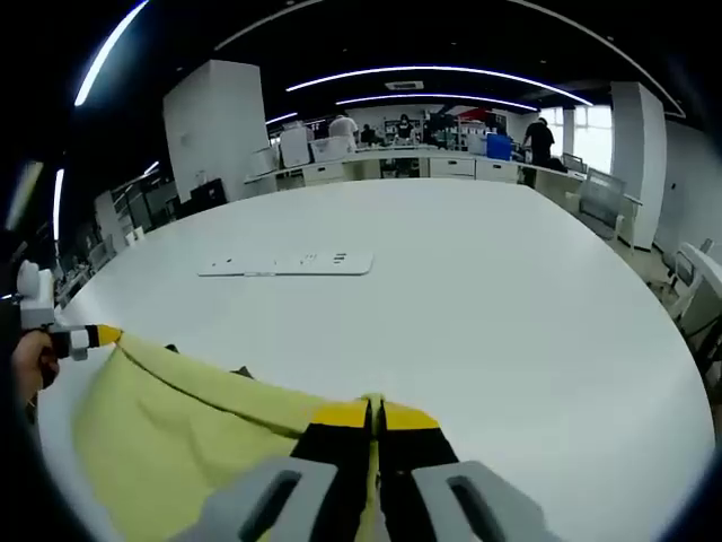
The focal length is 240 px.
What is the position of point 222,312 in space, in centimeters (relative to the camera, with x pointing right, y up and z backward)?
(-17.1, -2.4, -23.4)

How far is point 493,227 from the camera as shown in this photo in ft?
1.138

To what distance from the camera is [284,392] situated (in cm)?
13.1

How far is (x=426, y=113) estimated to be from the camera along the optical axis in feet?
14.173

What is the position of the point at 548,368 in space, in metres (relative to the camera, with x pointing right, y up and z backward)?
(0.131, -0.057, -0.134)

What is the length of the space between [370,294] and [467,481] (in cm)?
19.5

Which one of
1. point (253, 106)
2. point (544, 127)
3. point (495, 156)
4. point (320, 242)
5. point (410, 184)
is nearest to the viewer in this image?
point (320, 242)

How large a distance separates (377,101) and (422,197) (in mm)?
5713

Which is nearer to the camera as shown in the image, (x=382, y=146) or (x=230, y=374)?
(x=230, y=374)

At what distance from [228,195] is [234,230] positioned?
2.194m

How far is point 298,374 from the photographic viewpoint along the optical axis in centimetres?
16.1

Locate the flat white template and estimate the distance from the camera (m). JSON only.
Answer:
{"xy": [288, 264], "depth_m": 0.301}

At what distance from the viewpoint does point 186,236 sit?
1.932 feet

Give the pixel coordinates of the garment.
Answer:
(181, 429)

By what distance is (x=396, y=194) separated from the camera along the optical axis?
0.559 meters

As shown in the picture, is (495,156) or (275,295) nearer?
(275,295)

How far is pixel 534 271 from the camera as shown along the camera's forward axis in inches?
9.26

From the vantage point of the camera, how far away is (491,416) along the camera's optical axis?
4.64 inches

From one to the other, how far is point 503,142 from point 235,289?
2.377 meters
